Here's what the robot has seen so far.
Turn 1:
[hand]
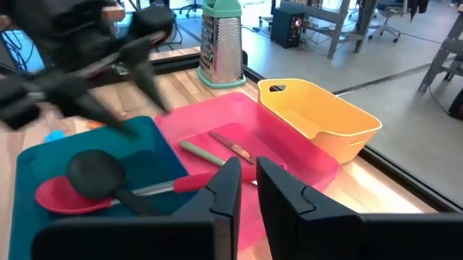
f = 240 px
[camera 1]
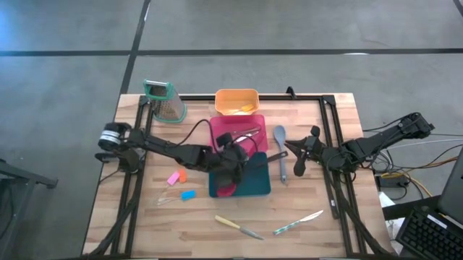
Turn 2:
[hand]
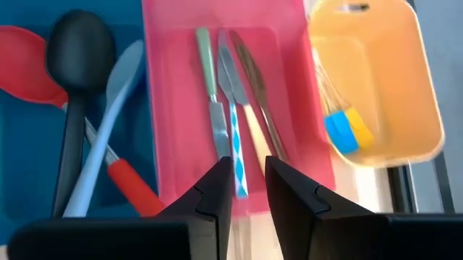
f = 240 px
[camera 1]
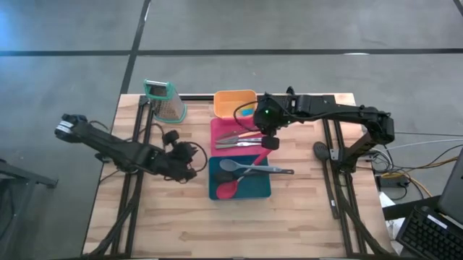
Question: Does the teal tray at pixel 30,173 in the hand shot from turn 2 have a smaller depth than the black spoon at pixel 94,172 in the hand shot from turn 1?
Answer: yes

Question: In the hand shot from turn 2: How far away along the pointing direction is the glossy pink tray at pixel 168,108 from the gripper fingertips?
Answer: about 0.196 m

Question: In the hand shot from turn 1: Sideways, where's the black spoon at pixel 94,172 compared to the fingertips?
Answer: 0.199 m to the left

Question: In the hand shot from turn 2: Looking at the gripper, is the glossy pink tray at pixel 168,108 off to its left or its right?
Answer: left

